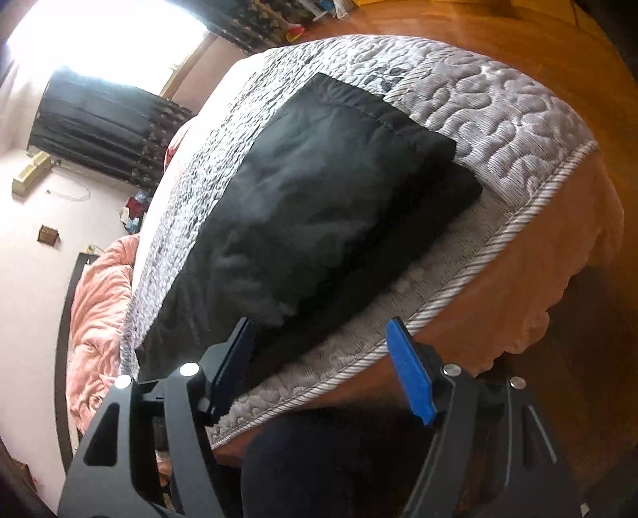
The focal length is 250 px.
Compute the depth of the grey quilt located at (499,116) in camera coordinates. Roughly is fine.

Around 12 cm

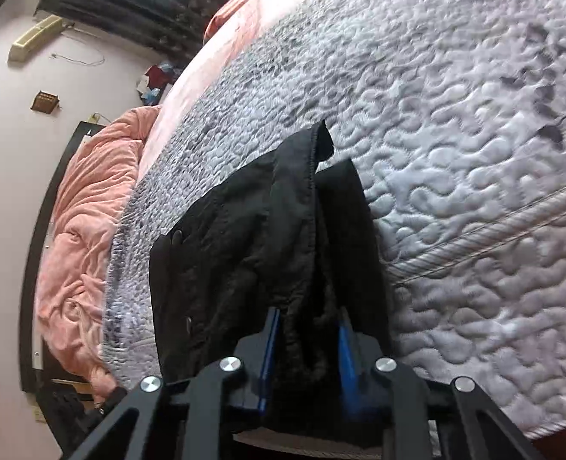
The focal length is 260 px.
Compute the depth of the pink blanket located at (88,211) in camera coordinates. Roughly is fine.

Around 89 cm

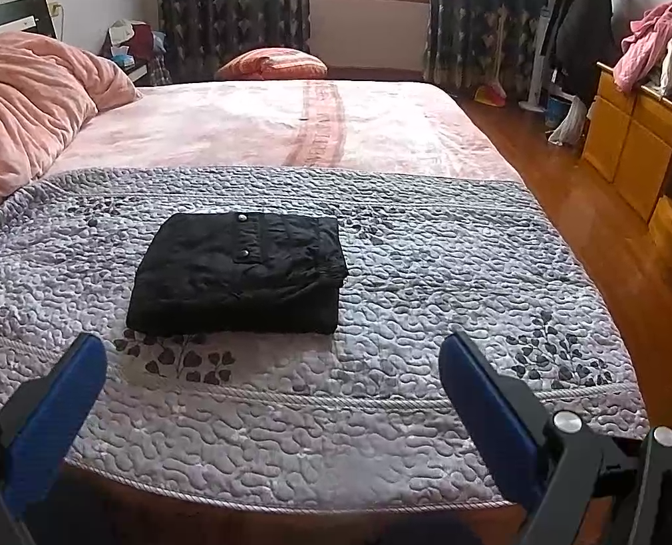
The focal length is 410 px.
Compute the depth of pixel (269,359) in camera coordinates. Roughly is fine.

Around 58 cm

